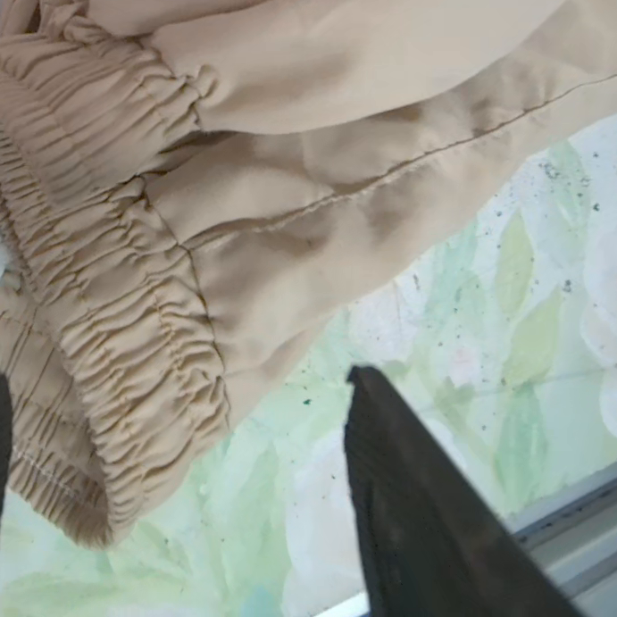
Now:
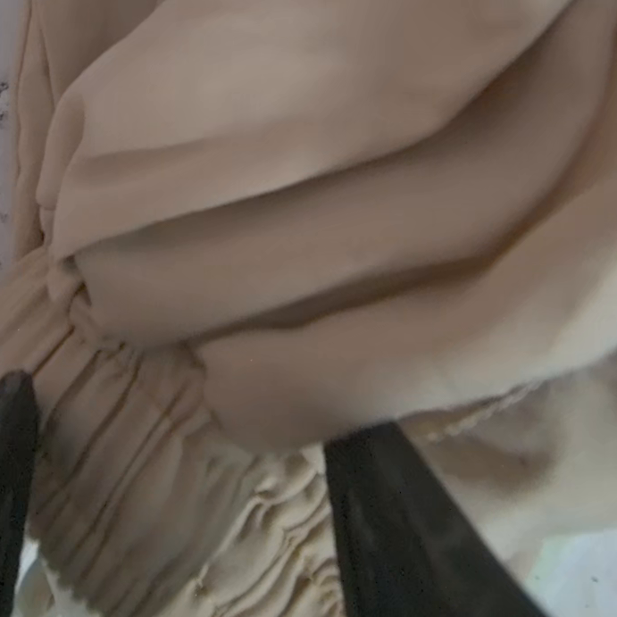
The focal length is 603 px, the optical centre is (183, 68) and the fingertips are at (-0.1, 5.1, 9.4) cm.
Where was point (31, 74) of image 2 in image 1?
out of view
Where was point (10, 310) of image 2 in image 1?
[15, 39]
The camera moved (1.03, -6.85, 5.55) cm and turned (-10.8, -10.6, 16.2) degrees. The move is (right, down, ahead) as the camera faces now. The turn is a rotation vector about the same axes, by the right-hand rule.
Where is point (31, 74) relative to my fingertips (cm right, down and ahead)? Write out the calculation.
Same point in image 1: out of view, so can't triangulate
Estimated depth ~ 14.1 cm
Right of the camera = (x - centre x) * depth / focal length = (31 - 183) * 14.1 / 603 = -3.6 cm
Down from the camera = (y - centre y) * depth / focal length = (74 - 68) * 14.1 / 603 = 0.1 cm
From the fingertips = (right, down, depth) - fingertips = (-3.6, 0.1, 14.1) - (-0.1, 5.1, 9.4) = (-3.5, -5.0, 4.7) cm
Between the fingers? no
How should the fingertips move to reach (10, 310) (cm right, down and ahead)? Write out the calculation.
Same point in image 1: (15, 39)
Lens distortion: small
With the camera's turn undone = (15, 39) rotated by (10.8, 10.6, -16.2) degrees = (110, -41)
Disparity in y = -41 - 310 = -351 px
Pixels from centre = -41 - 68 = -109 px
Depth = (focal length * move down - pixels from centre * move ahead) / disparity = (603 * (-6.85) - (-109) * 5.55) / (-351) = (-4130.55 - (-604.95)) / (-351) = -3525.6 / (-351) = 10.0 cm
Right of the camera ~ -2.9 cm
Down from the camera ~ 3.8 cm
From the fingertips = (right, down, depth) - fingertips = (-2.9, 3.8, 10.0) - (-0.1, 5.1, 9.4) = (-2.8, -1.3, 0.6) cm
Between the fingers? maybe
